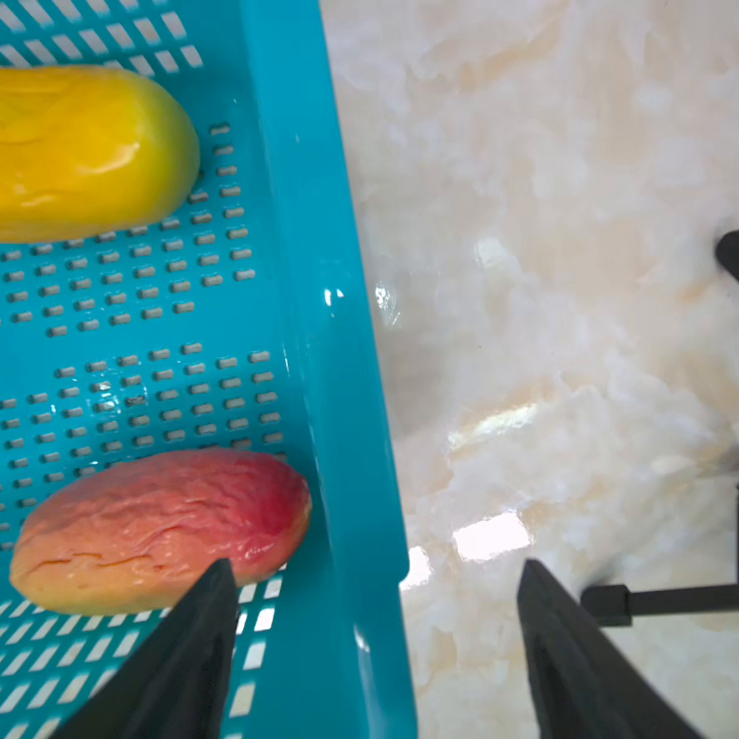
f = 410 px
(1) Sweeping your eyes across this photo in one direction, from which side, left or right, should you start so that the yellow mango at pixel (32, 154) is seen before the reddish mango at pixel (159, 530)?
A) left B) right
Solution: A
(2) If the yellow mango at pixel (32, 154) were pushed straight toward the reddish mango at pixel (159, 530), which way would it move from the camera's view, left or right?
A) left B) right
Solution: B
